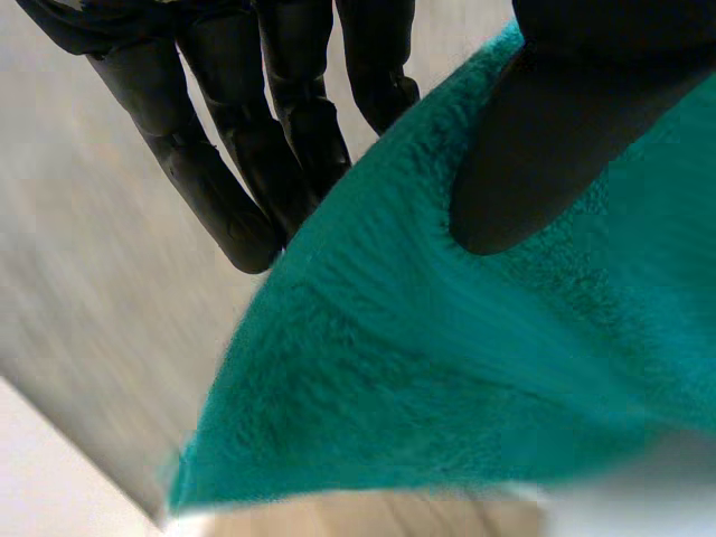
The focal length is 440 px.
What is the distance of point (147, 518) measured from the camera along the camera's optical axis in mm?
618

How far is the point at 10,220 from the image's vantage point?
21.14 inches

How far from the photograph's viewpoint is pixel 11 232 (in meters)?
0.54

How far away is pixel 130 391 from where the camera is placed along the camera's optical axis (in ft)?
1.97

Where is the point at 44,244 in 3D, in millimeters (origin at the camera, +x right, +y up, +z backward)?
(-398, 35, -550)

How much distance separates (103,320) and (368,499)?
0.43m

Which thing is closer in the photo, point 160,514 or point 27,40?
point 27,40

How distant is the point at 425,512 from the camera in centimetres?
33.1

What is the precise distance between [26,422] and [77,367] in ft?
0.30

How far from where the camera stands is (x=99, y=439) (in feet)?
1.97

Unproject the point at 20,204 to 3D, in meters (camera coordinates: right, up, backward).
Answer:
(-0.417, 0.084, -0.537)

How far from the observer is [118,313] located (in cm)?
58.5

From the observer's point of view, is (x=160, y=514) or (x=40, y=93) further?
(x=160, y=514)

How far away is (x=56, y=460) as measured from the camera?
56.7 cm

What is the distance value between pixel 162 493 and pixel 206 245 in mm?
368

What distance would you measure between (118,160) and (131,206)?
0.195 feet

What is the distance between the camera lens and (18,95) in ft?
1.70

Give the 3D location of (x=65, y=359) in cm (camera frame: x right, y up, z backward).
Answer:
(-38.8, -11.6, -57.6)

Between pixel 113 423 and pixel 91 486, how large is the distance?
8.2 cm

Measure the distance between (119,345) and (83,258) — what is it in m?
0.12
